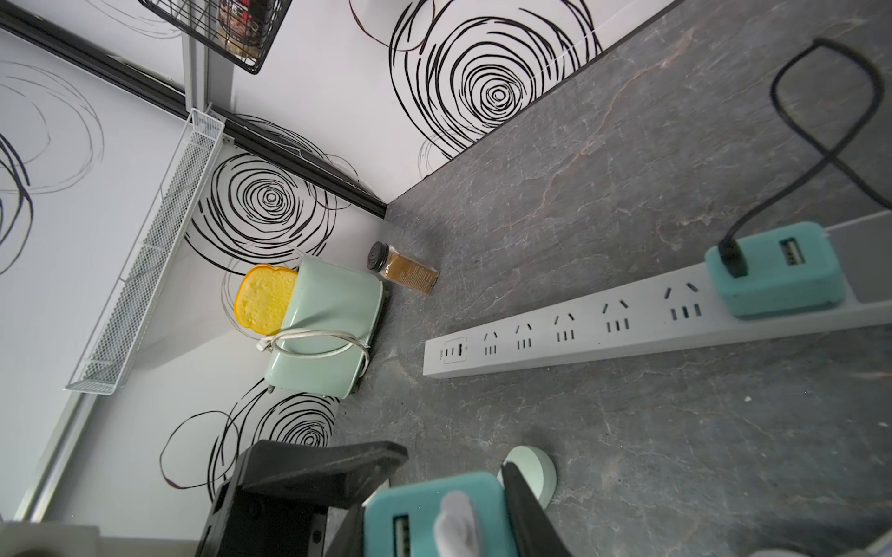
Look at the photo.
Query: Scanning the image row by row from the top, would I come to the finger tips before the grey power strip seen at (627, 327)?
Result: no
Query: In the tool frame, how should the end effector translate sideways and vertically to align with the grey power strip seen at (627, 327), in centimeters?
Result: 13.9 cm right / 4.7 cm down
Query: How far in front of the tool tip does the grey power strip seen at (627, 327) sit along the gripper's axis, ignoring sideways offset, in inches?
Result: 5.2 in
